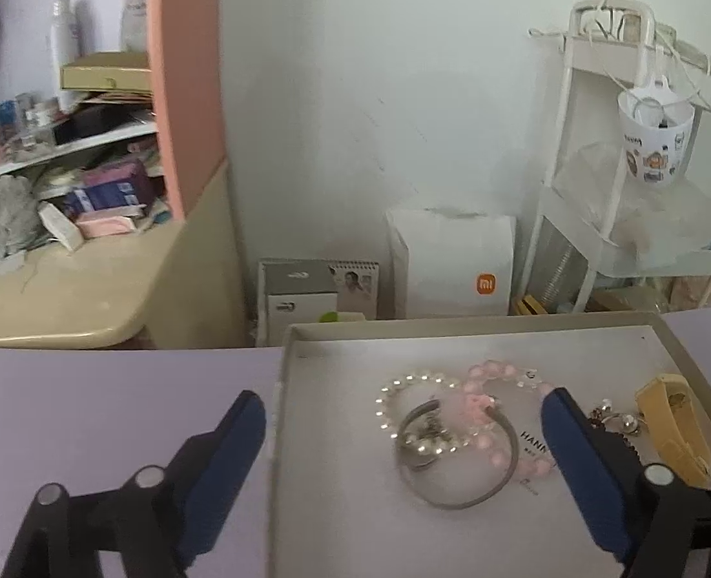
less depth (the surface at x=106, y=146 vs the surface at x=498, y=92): surface at x=106, y=146
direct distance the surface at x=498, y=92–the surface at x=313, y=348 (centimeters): 59.3
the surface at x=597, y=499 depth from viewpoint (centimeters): 6.5
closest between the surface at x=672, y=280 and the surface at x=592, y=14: surface at x=592, y=14
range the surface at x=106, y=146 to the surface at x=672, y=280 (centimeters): 126.1
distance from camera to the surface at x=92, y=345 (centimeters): 29.9
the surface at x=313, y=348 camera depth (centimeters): 26.4
